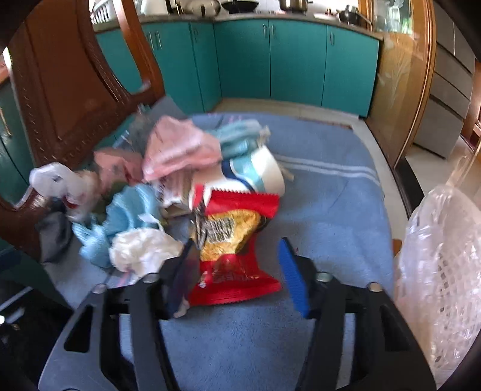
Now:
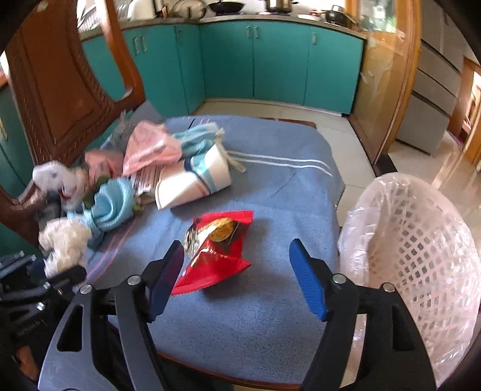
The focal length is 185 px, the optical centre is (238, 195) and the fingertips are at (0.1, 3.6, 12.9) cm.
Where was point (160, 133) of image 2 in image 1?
[194, 130]
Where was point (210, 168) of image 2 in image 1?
[263, 175]
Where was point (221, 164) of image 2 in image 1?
[275, 170]
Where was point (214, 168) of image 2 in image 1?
[268, 175]
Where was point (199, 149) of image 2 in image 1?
[240, 150]
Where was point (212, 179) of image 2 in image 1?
[264, 188]
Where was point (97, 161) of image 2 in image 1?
[111, 162]
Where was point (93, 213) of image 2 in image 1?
[106, 229]
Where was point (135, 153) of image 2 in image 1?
[159, 153]
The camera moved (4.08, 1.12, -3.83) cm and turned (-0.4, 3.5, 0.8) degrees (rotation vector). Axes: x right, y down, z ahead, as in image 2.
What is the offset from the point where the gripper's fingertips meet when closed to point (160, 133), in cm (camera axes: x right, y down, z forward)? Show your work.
Same point in image 1: (194, 130)
Lens distortion: too large to triangulate
Depth ≈ 20.8 cm
Right of the camera ≈ -9.6 cm
Down from the camera ≈ -7.7 cm
From the fingertips = (right, down, depth) − fingertips = (-9.6, -7.7, 20.8) − (0.1, 3.6, 12.9) = (-9.7, -11.3, 7.9) cm
Between the fingers? no
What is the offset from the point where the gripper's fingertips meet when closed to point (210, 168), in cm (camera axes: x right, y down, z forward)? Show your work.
Same point in image 1: (263, 175)
Lens distortion: small
Without the rotation = (263, 175) rotated by (0.4, -3.5, -0.8) degrees = (251, 174)
Shift in x = 251 − 210 = 41 px
Pixels from centre = 251 − 238 = 13 px
Depth = (focal length × move right − pixels from centre × move ahead) ÷ shift = (185 × 4.08 − 13 × (-3.83)) ÷ 41 = (754.8 − (-49.79)) ÷ 41 = 804.59 ÷ 41 = 19.6 cm
Right of the camera = (x − centre x) × depth ÷ focal length = (210 − 238) × 19.6 ÷ 185 = -3.0 cm
Down from the camera = (y − centre y) × depth ÷ focal length = (168 − 195) × 19.6 ÷ 185 = -2.9 cm
From the fingertips = (right, down, depth) − fingertips = (-3.0, -2.9, 19.6) − (0.1, 3.6, 12.9) = (-3.1, -6.5, 6.7) cm
Between the fingers? no
